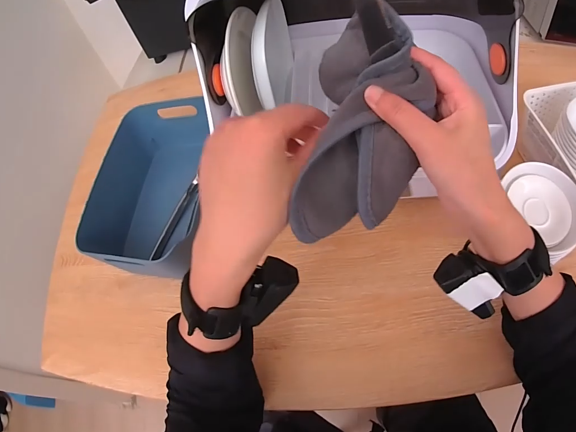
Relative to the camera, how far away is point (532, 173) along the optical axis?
12.21 inches

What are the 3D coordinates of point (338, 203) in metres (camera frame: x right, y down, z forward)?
(0.035, -0.009, 0.237)

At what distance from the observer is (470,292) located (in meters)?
0.247

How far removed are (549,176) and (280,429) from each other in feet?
1.937

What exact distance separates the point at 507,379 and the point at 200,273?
0.343 meters

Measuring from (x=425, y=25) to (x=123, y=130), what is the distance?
51.7 centimetres

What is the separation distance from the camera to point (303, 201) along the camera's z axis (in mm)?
222

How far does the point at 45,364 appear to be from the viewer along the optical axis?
0.443m

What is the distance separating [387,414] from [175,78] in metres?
0.847

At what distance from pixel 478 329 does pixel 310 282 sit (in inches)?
8.07

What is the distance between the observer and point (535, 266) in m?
0.207

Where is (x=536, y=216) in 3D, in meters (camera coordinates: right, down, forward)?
(0.269, 0.001, 0.303)

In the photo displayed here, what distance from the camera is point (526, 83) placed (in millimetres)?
444

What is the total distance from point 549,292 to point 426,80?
204 mm

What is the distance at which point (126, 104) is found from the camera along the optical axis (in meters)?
0.656

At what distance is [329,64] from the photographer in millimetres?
231

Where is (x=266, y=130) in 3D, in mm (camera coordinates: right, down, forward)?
(-14, -54, 211)

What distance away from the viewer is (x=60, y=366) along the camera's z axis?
43.2 cm
